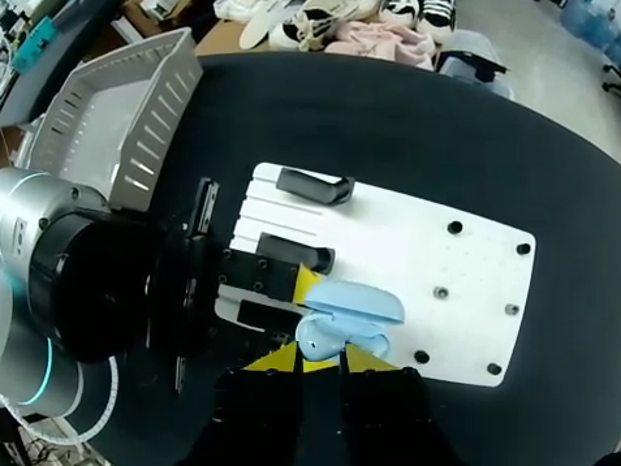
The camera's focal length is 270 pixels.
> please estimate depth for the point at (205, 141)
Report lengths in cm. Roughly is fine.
approximately 30 cm
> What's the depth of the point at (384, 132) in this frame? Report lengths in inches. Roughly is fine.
approximately 10 in
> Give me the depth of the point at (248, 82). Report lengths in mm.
approximately 305 mm
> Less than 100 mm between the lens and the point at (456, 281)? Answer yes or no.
no
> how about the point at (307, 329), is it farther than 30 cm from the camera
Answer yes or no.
no
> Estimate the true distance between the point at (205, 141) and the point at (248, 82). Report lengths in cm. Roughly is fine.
approximately 9 cm
